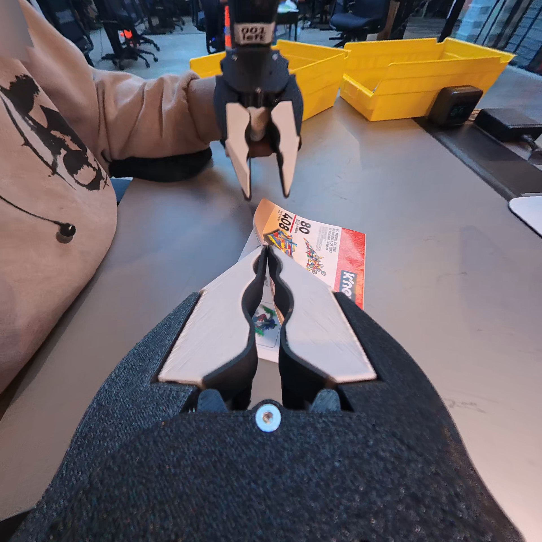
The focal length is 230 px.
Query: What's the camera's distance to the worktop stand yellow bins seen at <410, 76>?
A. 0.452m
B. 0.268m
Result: A. 0.452m
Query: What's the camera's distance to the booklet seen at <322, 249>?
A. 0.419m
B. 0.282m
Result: B. 0.282m
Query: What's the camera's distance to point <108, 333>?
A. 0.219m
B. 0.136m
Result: A. 0.219m
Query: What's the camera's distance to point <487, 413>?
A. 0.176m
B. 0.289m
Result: A. 0.176m
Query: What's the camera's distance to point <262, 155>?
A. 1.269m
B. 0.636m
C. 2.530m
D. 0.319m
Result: D. 0.319m
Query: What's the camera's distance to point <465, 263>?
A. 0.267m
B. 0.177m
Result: A. 0.267m
